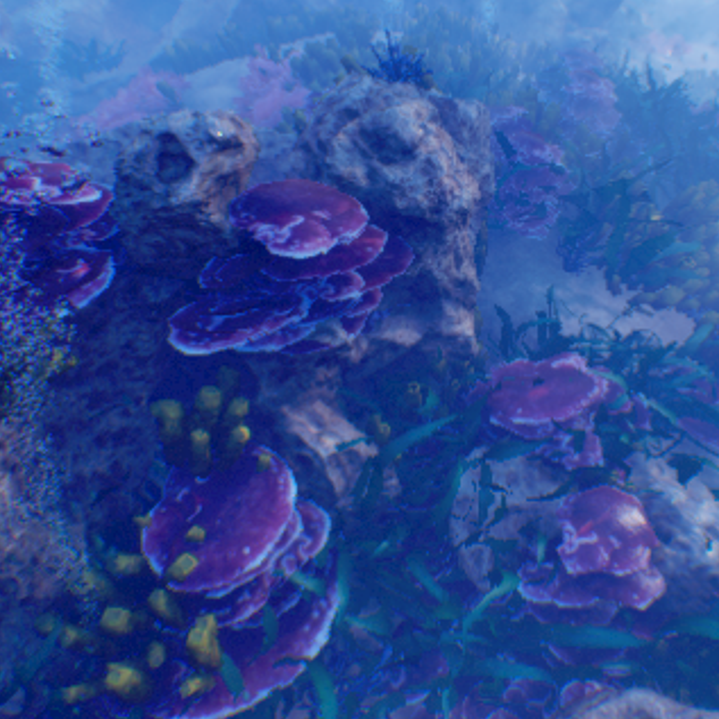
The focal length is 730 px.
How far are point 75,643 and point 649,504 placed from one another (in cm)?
413

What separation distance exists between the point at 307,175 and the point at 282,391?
74.8 inches

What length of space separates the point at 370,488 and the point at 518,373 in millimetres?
1696

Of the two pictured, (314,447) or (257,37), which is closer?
(314,447)

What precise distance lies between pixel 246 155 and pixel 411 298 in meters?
2.09

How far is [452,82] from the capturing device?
9.86 m

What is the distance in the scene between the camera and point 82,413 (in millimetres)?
5240

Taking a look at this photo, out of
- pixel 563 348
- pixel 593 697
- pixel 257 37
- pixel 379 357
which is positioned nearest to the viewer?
pixel 593 697

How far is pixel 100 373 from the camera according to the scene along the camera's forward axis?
5.25 m

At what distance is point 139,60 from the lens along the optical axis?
47.5 feet

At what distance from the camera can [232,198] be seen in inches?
198

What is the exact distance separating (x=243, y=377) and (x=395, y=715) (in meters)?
2.52

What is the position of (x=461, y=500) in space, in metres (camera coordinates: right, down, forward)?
(0.84, 1.05, 5.95)

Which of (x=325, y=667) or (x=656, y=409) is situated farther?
(x=656, y=409)

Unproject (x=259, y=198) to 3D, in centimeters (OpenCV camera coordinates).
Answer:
(-66, -112, 497)

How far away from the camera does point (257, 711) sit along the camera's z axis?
202 inches

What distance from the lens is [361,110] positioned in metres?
5.79

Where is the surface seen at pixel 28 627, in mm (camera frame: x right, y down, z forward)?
(-1849, 1463, 4930)

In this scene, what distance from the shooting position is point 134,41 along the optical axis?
1522cm

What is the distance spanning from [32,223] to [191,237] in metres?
0.93

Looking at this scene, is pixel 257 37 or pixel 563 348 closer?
pixel 563 348

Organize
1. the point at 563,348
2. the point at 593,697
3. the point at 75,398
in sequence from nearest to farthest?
1. the point at 593,697
2. the point at 75,398
3. the point at 563,348

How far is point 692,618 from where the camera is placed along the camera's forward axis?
519 cm
